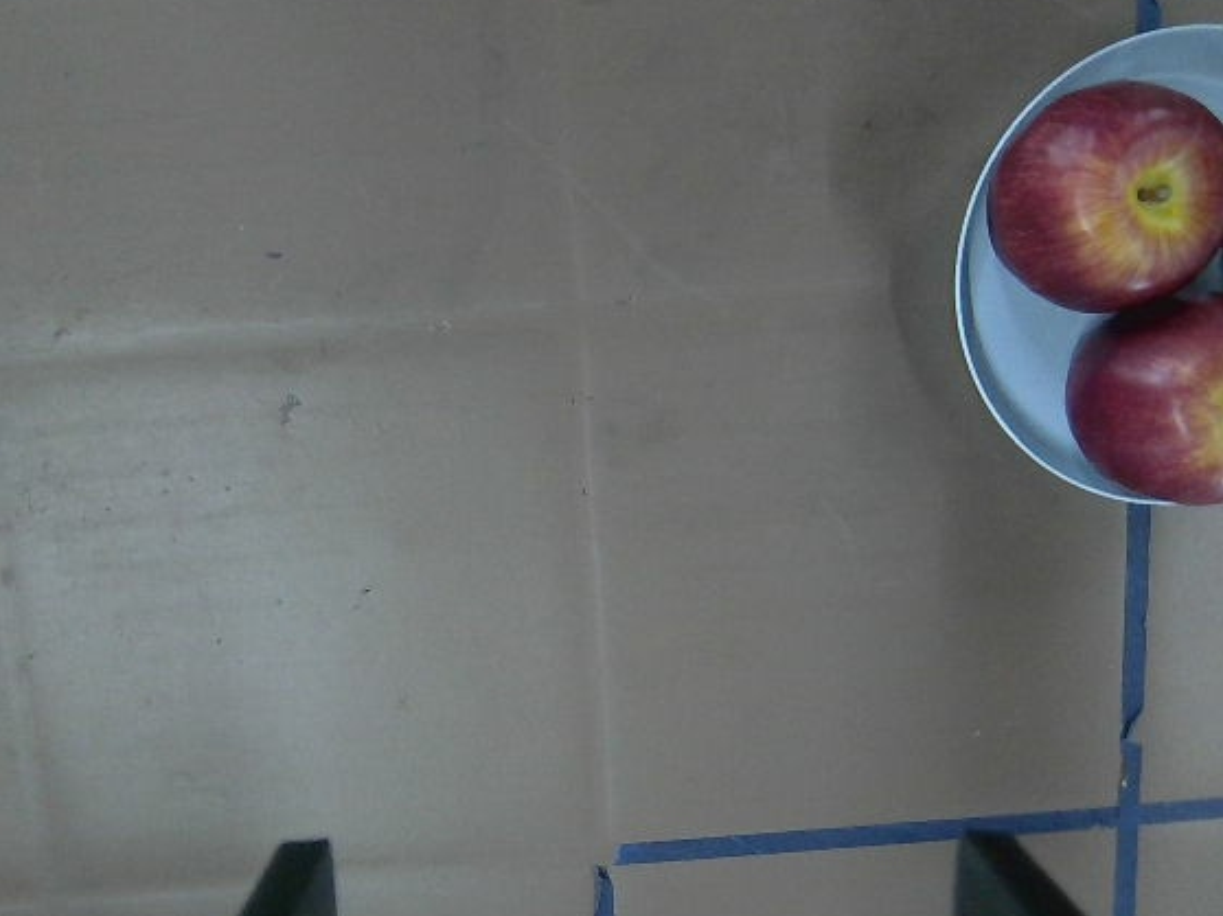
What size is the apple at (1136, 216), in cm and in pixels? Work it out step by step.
Actual size ~ 7.7 cm
Endpoints: (1036, 116), (1195, 276)
Size in pixels = sqrt((1195 - 1036)**2 + (276 - 116)**2) = 226 px
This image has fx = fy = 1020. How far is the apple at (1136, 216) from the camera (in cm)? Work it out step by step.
Depth = focal length * actual size / size in pixels = 1020 * 7.7 / 226 = 34.8 cm
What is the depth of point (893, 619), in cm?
43.6
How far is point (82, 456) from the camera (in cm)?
41.6
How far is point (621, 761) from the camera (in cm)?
44.4
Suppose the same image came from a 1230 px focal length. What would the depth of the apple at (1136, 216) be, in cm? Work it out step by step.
Depth = focal length * actual size / size in pixels = 1230 * 7.7 / 226 = 41.9 cm
